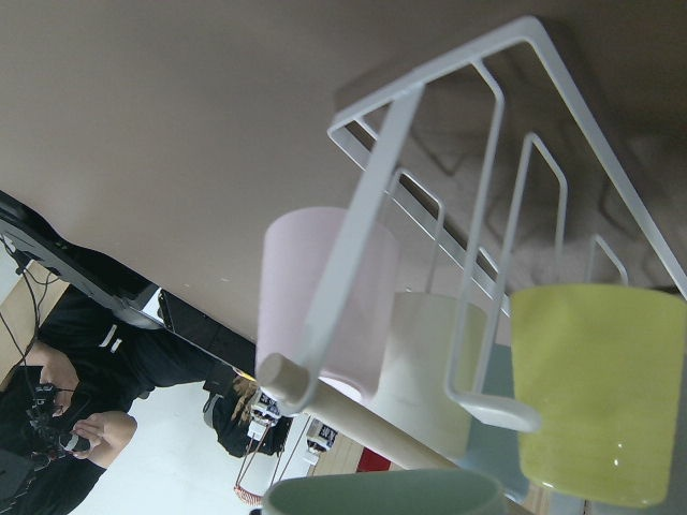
| viewer distance to the point at (641, 102) (millimetres) | 226 |
| viewer distance to the point at (581, 362) (millimetres) | 206 |
| viewer distance to the point at (126, 133) (millimetres) | 410 |
